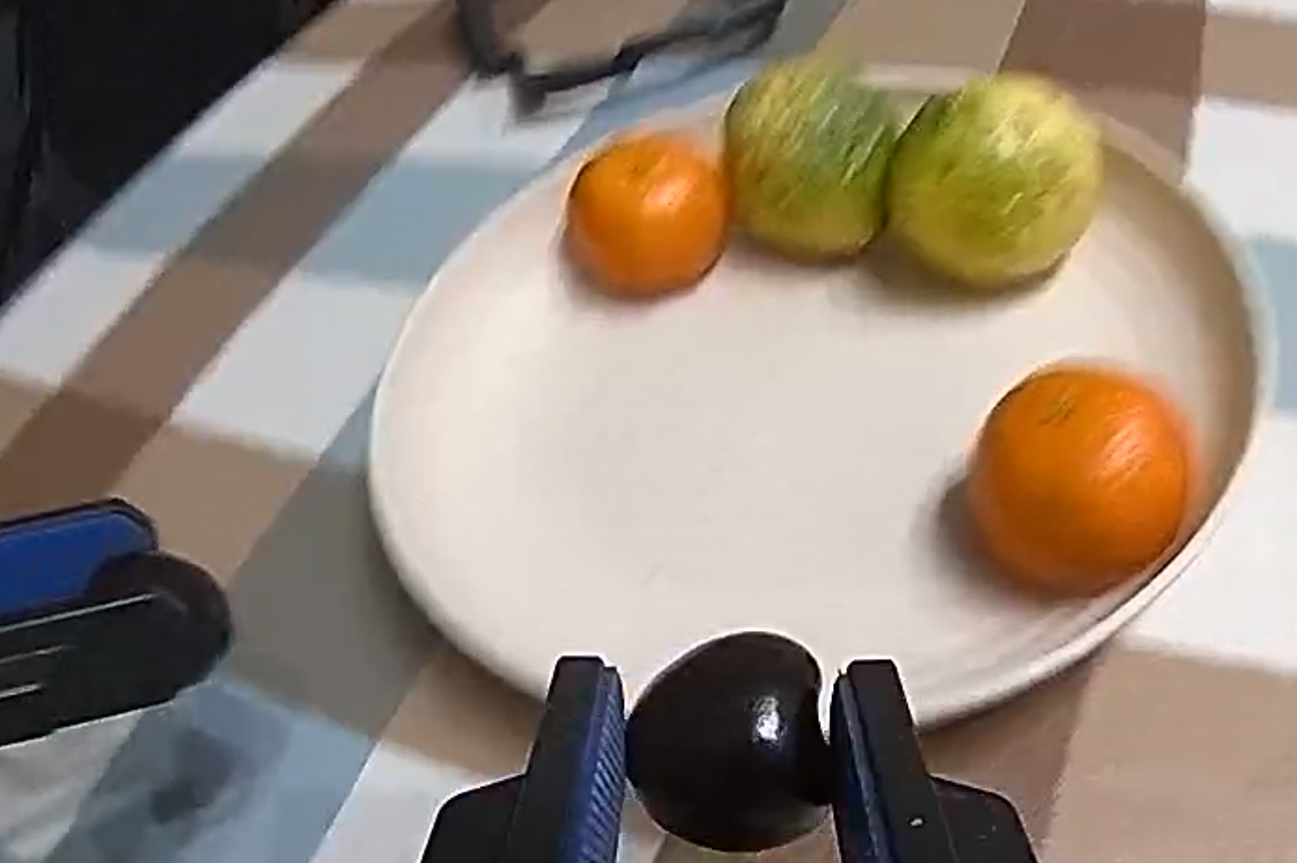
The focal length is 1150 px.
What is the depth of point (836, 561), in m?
0.227
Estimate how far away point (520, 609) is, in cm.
22.7
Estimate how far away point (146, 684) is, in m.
0.143
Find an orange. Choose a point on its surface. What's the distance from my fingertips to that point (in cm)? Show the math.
Where the fingertips would meet: at (731, 741), depth ≈ 12.9 cm
Orange: at (1077, 473), depth ≈ 19.0 cm
Ahead = object depth − fingertip depth = 19.0 − 12.9 = 6.1 cm
Right of the fingertips ≈ 6.0 cm
Down from the fingertips ≈ -2.8 cm
Straight-line distance = √(ahead² + right² + down²) = √(6.1² + 6.0² + (-2.8)²) = 9.0 cm
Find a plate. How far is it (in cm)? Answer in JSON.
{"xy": [630, 482], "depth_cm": 25.4}
